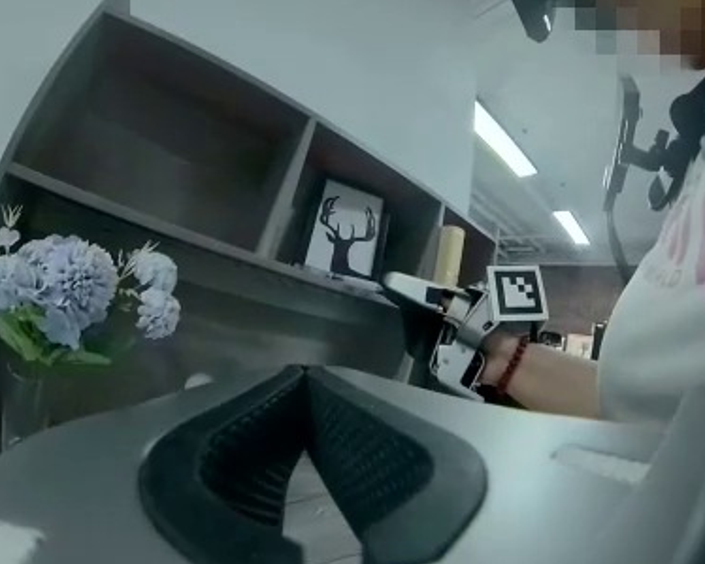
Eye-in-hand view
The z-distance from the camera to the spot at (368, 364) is 23.0 inches.
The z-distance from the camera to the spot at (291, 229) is 19.2 inches.
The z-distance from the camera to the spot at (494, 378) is 12.1 inches.
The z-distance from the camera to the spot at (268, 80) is 17.6 inches.
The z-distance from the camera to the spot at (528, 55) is 59.3 inches.
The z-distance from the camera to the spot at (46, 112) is 6.3 inches.
